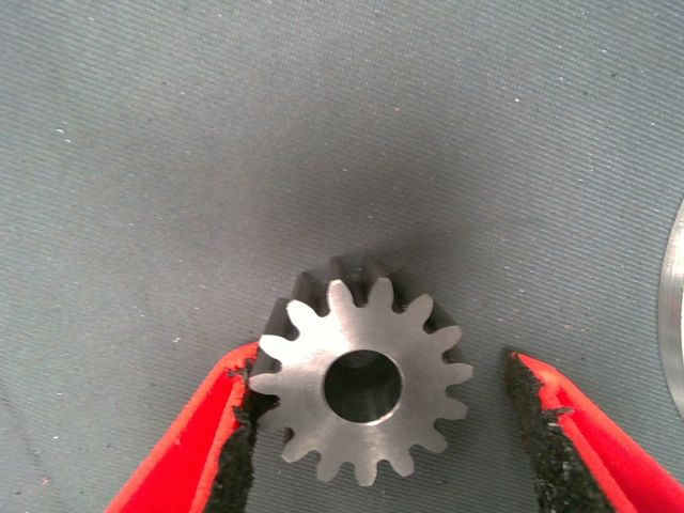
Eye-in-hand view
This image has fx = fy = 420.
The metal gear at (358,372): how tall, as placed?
1 inch.

